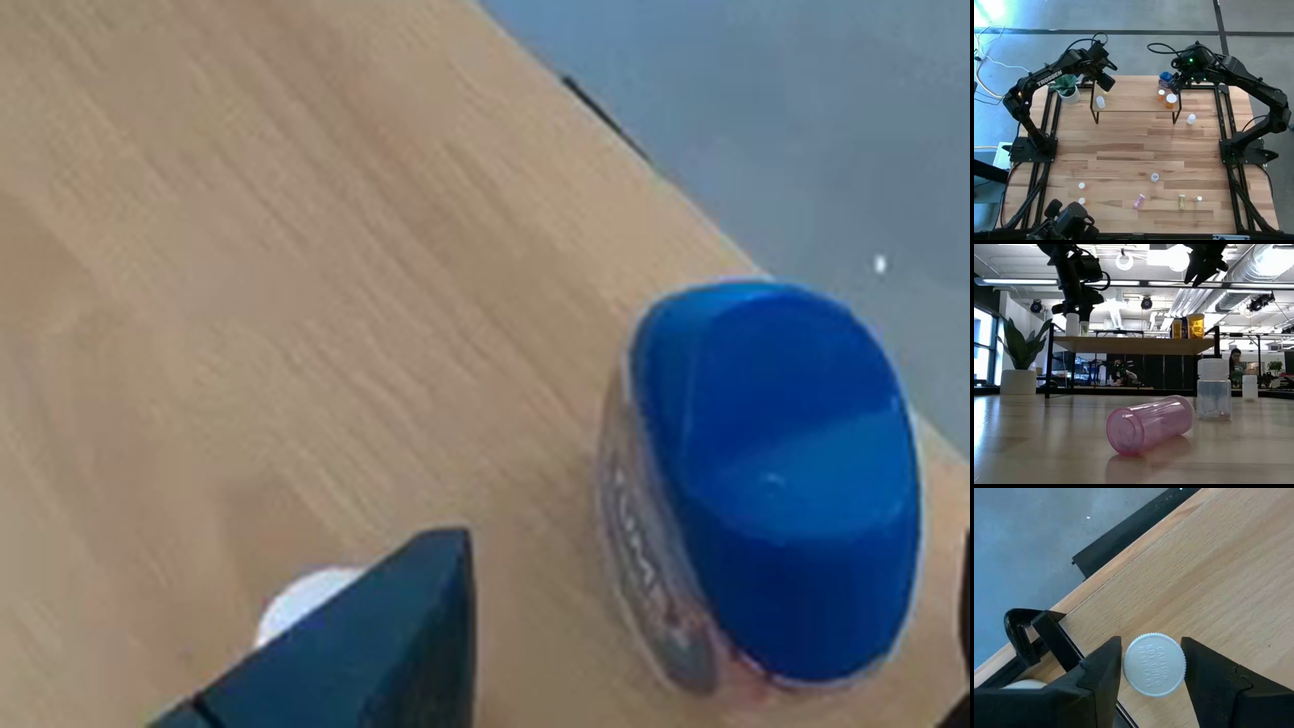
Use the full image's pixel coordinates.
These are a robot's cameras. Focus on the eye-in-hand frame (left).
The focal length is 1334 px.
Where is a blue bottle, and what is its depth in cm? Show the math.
Location: (774, 483)
Edge pixels: (751, 281), (767, 683)
Apparent size = √((767 − 751)² + (683 − 281)²) = 402 px
Actual size ≈ 6.4 cm
Distance = focal length × actual size / apparent size = 1334 × 6.4 / 402 = 21.2 cm
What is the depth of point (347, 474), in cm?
28.8
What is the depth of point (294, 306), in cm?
30.1
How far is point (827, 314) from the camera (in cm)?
21.1
